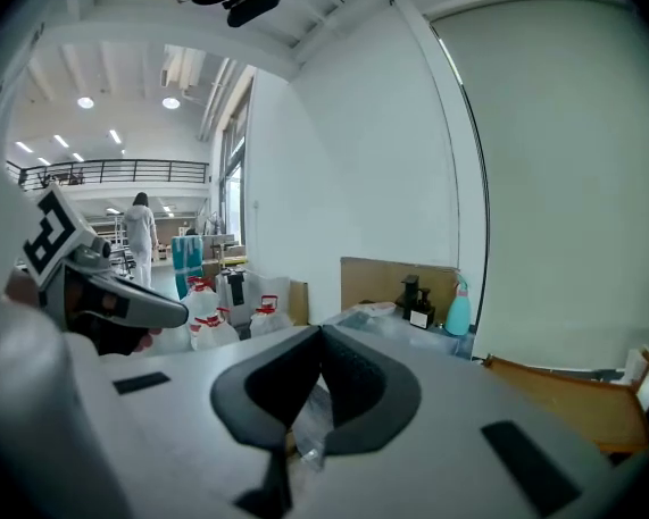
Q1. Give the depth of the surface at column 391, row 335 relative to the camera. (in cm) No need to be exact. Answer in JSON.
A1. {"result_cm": 63}

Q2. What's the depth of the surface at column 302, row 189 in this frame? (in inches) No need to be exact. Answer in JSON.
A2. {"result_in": 47}

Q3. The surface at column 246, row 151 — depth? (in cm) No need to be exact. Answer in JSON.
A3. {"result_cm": 205}

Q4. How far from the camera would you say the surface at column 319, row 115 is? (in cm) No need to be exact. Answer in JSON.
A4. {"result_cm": 97}

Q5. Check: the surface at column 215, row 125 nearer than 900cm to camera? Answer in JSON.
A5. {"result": true}

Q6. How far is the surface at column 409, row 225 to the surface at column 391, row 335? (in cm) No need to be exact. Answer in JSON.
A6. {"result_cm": 47}

